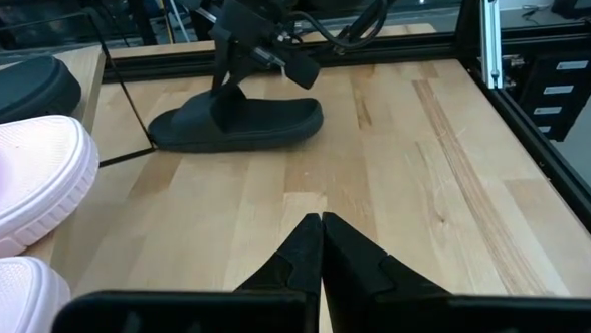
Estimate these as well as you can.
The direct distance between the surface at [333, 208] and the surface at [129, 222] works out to 22.3 centimeters.
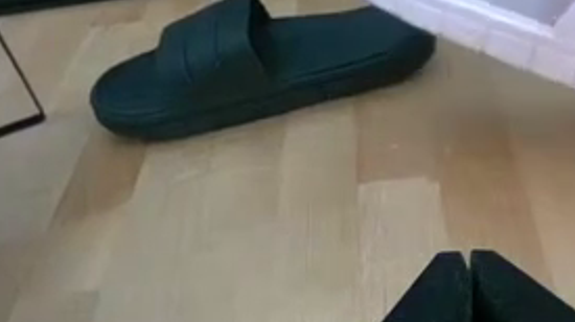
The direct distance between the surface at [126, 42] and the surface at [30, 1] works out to 15.1 centimeters.
